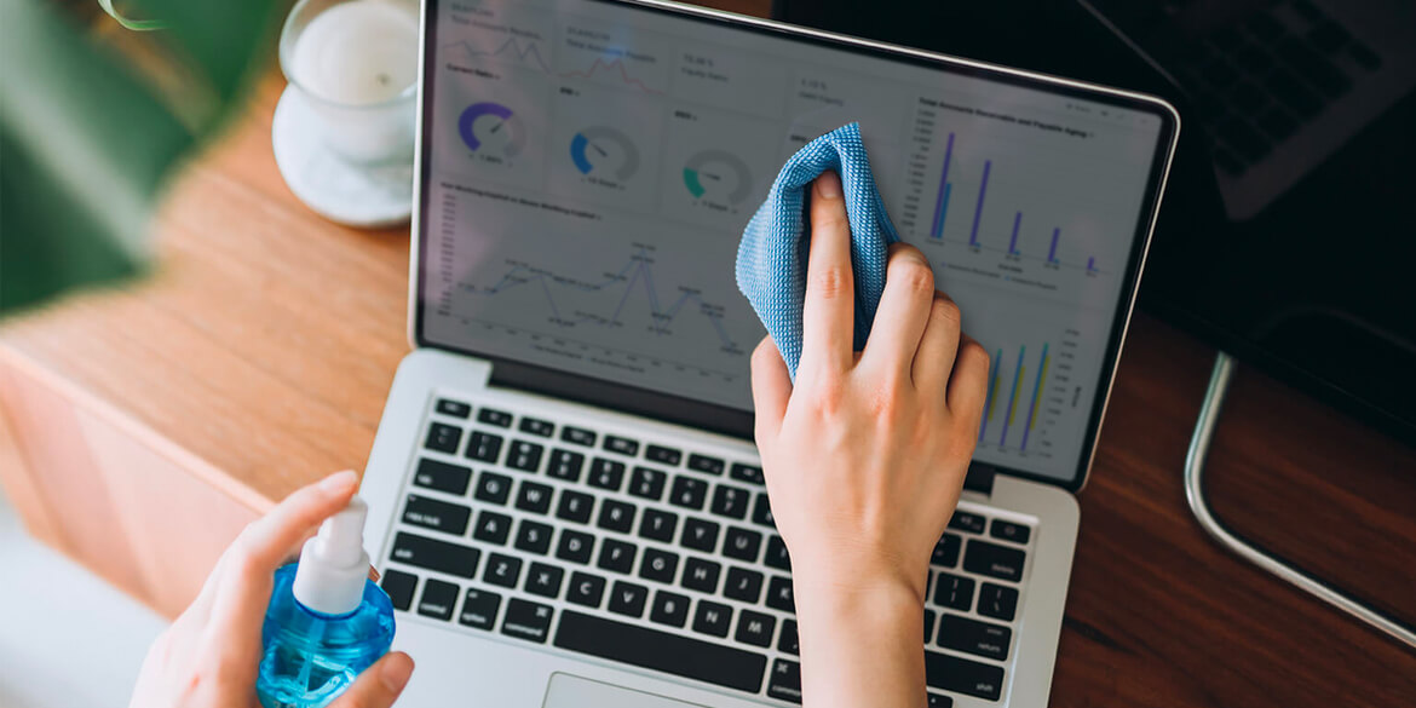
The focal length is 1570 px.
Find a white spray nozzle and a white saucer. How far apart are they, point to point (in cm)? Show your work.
White spray nozzle: at (334, 564), depth ≈ 57.0 cm
White saucer: at (335, 173), depth ≈ 80.0 cm
Difference across the image ≈ 17.7 cm
Depth difference = 80.0 − 57.0 = 23.0 cm
Total distance = √(difference across the image² + depth difference²) = √(17.7² + 23.0²) = 29.0 cm
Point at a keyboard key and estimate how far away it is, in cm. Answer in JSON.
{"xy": [661, 650], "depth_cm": 70.3}
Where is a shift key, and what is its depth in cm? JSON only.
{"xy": [435, 556], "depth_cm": 71.5}
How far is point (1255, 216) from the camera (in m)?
0.698
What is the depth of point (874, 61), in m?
0.673
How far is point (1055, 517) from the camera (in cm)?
73.1
